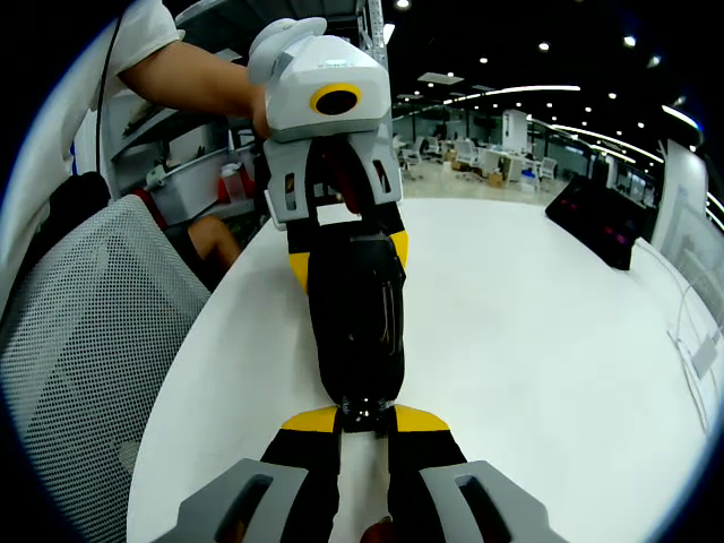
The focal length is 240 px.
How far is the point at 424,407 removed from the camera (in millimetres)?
124

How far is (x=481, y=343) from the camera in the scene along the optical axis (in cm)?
15.7

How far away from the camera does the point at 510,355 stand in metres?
0.145

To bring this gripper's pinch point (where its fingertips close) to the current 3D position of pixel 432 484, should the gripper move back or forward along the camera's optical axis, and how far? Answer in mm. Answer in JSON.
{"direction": "back", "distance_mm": 81}

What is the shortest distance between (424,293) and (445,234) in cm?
13.4

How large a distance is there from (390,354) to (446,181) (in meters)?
3.783

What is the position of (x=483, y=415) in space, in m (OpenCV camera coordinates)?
(0.069, 0.075, 0.114)

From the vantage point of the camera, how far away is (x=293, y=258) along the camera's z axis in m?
0.153

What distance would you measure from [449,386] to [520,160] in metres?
4.354

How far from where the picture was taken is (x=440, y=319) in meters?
0.181

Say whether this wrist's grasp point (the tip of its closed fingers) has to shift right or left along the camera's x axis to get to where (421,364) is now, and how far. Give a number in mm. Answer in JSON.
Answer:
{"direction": "right", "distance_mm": 33}

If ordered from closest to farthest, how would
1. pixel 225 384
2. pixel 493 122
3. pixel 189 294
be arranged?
pixel 225 384
pixel 189 294
pixel 493 122

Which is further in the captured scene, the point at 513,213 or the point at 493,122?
the point at 493,122

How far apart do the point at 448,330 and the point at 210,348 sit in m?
0.192

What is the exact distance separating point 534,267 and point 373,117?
0.786 ft

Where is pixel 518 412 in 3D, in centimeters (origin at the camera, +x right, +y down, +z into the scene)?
(9.4, 7.6, 11.0)

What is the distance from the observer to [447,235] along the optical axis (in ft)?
0.984

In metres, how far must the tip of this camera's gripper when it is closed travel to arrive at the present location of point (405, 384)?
0.025

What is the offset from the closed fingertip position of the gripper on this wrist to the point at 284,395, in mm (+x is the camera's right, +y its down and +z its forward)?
(-55, 6, 9)

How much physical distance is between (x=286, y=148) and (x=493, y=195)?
338.2 centimetres

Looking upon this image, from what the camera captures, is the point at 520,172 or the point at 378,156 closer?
the point at 378,156

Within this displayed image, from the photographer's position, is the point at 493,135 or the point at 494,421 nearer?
the point at 494,421

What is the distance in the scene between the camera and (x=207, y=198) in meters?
0.921

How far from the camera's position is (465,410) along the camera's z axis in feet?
0.390

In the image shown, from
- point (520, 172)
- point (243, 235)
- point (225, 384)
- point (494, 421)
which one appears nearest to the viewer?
point (494, 421)

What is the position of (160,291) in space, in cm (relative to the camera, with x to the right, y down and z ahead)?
(-22.1, 0.4, 18.8)

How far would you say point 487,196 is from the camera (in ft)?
8.814
